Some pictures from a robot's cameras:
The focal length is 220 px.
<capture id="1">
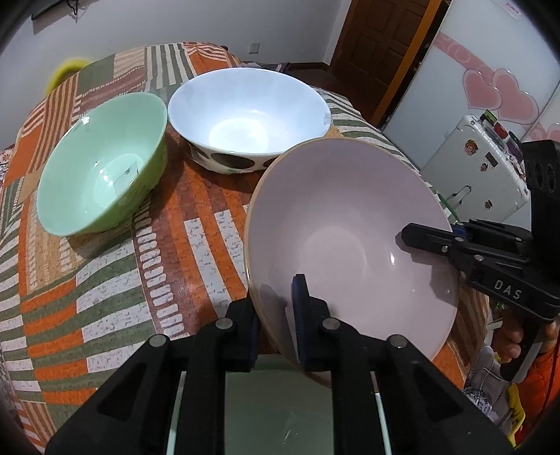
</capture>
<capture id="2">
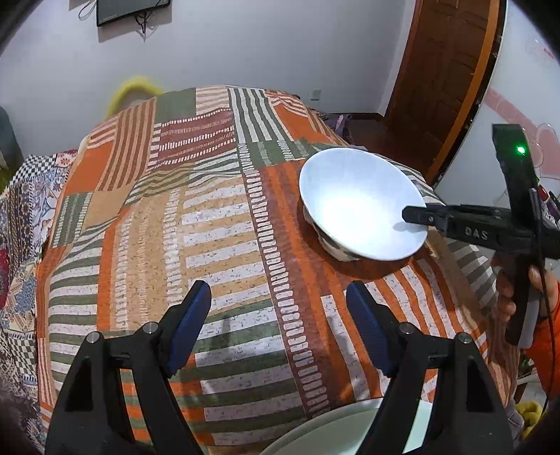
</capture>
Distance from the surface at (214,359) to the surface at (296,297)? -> 3.4 inches
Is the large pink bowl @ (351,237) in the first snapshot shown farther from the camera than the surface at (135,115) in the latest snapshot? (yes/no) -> no
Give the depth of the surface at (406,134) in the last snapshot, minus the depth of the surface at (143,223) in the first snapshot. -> 60.9 inches
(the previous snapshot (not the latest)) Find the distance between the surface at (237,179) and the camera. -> 7.1 inches
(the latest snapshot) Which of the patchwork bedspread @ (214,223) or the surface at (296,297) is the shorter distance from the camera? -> the surface at (296,297)
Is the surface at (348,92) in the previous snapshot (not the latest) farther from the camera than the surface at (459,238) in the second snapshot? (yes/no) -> yes
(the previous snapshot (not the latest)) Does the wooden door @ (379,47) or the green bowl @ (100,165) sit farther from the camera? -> the wooden door
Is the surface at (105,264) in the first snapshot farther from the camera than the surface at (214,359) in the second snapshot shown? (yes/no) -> no
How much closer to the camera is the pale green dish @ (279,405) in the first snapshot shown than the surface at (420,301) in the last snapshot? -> 2.9 inches
